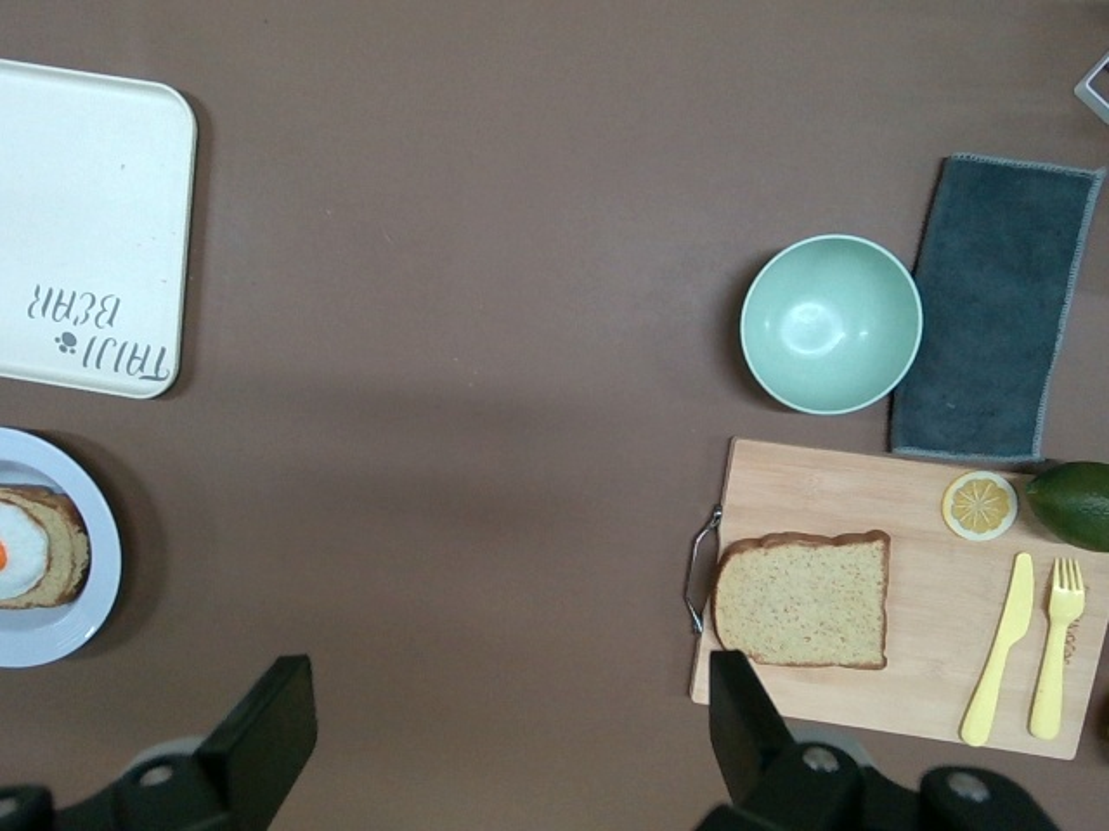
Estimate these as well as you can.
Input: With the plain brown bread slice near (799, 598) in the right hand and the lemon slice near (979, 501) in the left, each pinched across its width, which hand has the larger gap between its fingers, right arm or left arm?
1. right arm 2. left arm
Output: 1
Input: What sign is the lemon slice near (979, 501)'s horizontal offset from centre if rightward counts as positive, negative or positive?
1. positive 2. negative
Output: 1
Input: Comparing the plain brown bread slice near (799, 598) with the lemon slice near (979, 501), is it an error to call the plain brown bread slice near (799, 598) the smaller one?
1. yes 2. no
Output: 1
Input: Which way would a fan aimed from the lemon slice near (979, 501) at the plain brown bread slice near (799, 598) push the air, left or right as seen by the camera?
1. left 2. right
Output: 1
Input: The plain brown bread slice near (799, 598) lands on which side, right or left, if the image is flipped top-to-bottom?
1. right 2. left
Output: 1
